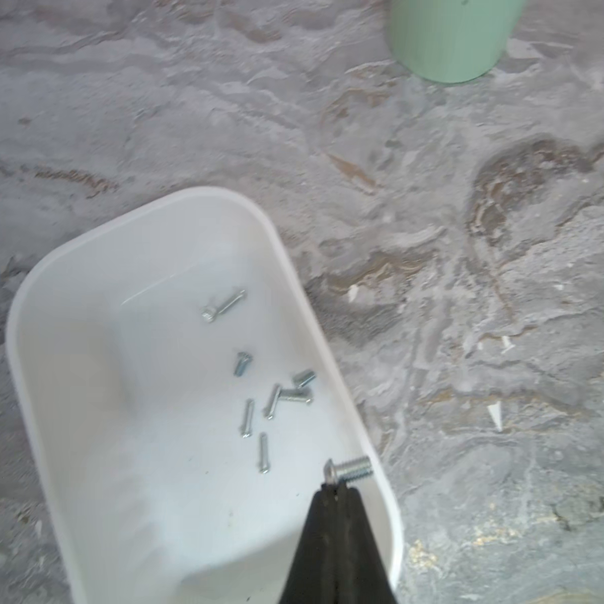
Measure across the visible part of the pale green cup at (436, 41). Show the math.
Actual size ~ 9.1 cm
Endpoints: (388, 41), (506, 41)
Size in pixels = 506 - 388 = 118 px
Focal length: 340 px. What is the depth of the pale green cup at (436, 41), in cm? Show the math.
Depth = focal length * actual size / size in pixels = 340 * 9.1 / 118 = 26.2 cm
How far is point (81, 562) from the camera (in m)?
0.170
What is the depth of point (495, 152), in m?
0.273
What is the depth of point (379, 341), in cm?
24.8
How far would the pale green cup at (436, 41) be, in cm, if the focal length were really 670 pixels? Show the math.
Depth = focal length * actual size / size in pixels = 670 * 9.1 / 118 = 51.7 cm
